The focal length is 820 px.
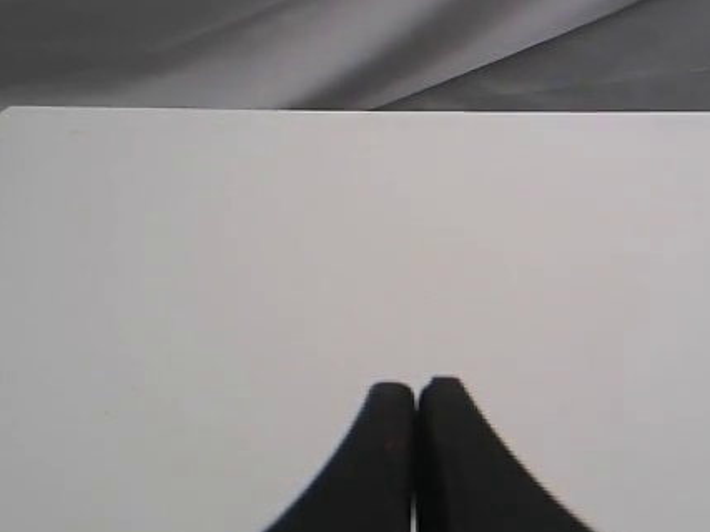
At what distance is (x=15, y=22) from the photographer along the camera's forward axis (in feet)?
3.747

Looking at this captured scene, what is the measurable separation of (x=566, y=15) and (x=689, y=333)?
75.6 cm

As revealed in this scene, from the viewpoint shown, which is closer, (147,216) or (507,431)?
(507,431)

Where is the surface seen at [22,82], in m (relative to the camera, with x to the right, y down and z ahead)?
(-0.465, -0.258, 1.188)

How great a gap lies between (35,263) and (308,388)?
0.769 feet

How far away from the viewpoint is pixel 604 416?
14.73 inches

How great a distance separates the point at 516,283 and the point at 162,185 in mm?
290

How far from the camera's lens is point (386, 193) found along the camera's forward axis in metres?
0.574

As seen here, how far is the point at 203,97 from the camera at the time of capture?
117.8cm

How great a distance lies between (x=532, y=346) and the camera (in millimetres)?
420

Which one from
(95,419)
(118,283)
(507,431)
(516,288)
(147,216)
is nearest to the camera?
(507,431)

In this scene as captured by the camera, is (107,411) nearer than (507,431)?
No

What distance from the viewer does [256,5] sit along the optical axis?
1.095m

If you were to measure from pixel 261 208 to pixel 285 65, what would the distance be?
2.008ft

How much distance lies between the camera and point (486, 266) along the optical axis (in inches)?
19.12

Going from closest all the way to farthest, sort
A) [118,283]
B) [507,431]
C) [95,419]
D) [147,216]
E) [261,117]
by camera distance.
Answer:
[507,431] → [95,419] → [118,283] → [147,216] → [261,117]

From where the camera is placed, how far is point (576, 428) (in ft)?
1.215

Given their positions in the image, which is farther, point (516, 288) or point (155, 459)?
point (516, 288)

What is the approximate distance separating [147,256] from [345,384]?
0.625ft

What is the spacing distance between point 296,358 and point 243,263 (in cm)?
10.6

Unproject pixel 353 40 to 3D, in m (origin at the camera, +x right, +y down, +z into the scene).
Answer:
(-0.002, -0.306, 1.110)

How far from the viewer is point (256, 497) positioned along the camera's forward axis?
1.184ft

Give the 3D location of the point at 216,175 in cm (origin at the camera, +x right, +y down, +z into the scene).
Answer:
(-10.3, -6.8, 62.4)
